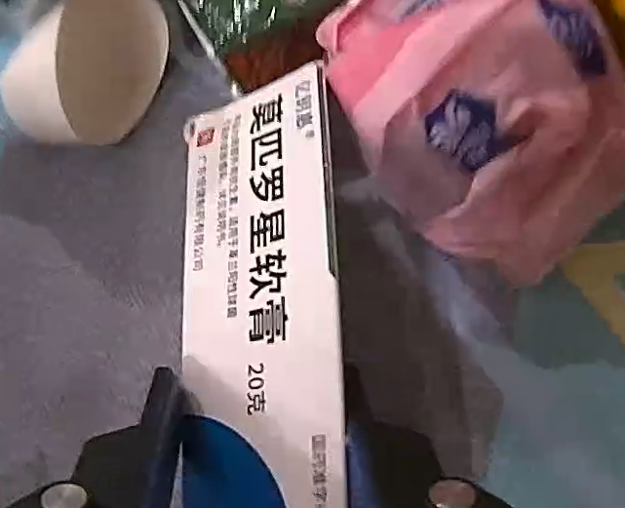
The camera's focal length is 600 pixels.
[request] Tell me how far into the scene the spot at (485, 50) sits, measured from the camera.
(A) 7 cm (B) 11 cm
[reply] B
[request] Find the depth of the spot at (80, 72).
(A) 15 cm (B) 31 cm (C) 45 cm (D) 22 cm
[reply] A
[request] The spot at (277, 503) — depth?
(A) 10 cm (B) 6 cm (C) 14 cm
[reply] A
